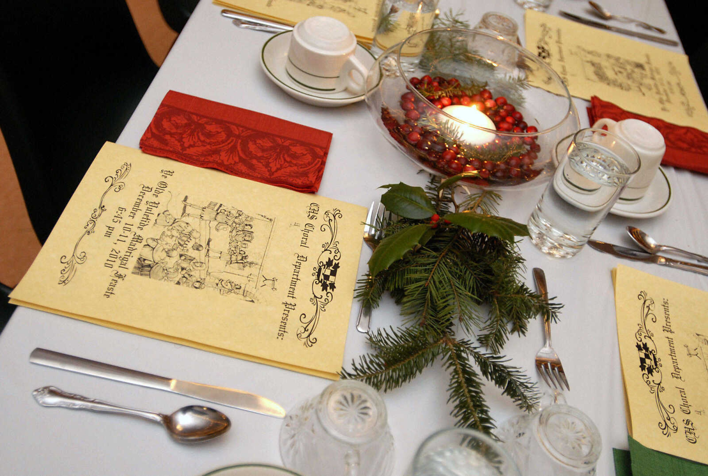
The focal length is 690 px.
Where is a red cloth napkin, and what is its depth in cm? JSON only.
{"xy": [238, 141], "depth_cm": 71.0}
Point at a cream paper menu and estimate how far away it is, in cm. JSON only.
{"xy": [203, 261], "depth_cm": 60.7}
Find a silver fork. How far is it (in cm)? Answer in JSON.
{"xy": [371, 241], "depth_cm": 66.1}
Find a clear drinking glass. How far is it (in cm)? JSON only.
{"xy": [582, 190], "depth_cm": 66.8}
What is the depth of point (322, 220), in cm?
66.9
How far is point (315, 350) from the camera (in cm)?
57.6
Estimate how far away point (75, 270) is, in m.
0.57
